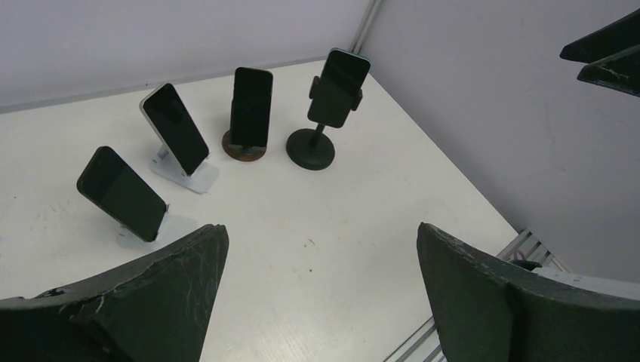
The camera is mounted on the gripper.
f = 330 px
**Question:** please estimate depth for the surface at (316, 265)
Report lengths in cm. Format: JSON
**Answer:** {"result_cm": 59}

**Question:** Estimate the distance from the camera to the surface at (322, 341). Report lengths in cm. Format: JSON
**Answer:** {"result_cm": 53}

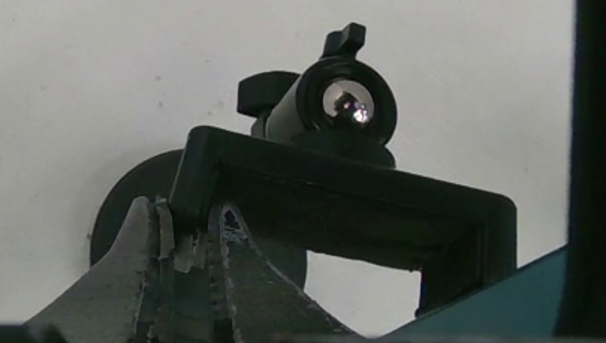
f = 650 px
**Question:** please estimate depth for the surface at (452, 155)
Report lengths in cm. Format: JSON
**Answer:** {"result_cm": 41}

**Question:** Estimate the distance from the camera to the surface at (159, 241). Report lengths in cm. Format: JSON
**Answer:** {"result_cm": 11}

